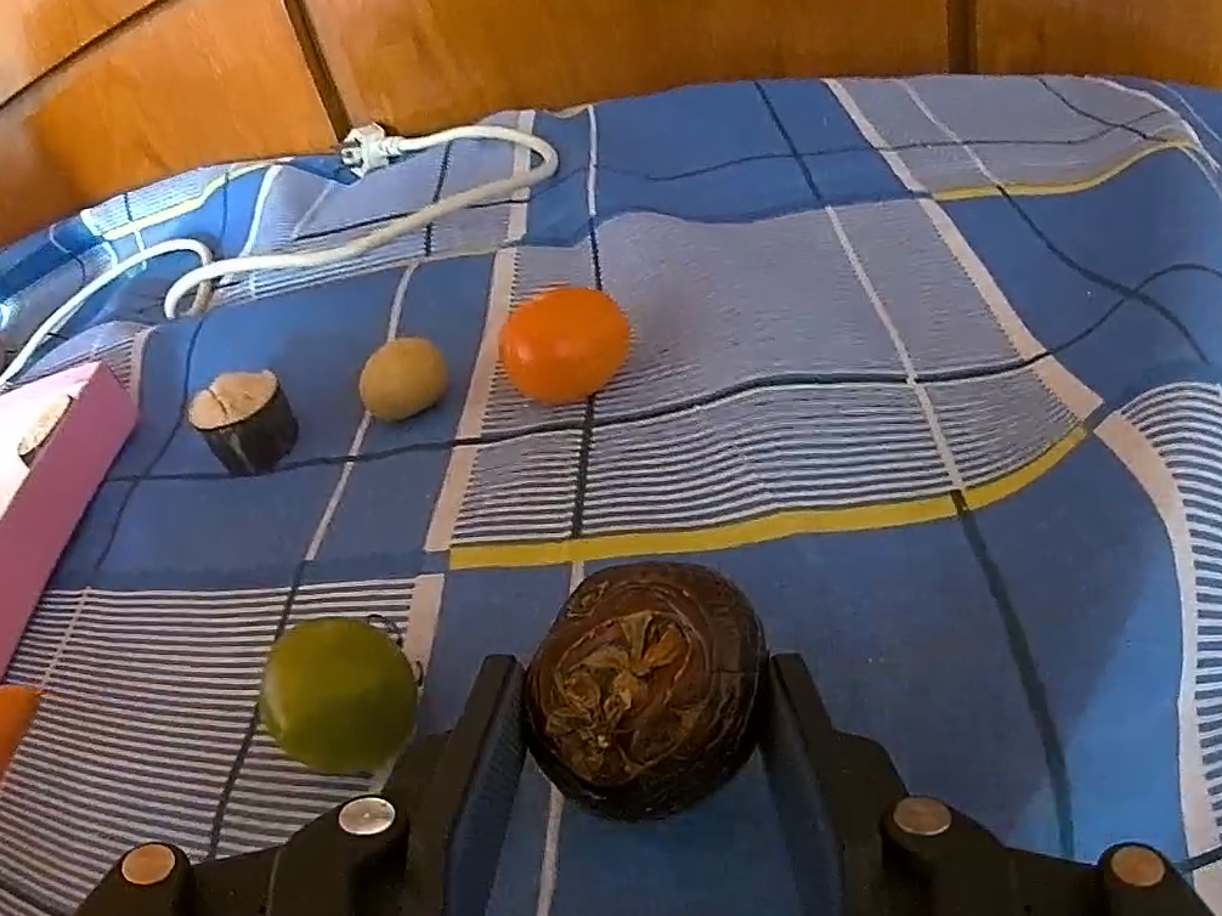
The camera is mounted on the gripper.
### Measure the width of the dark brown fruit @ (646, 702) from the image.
0.036 m

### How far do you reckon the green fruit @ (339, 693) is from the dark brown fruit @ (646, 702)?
0.067 m

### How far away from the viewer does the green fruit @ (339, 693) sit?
0.134 m

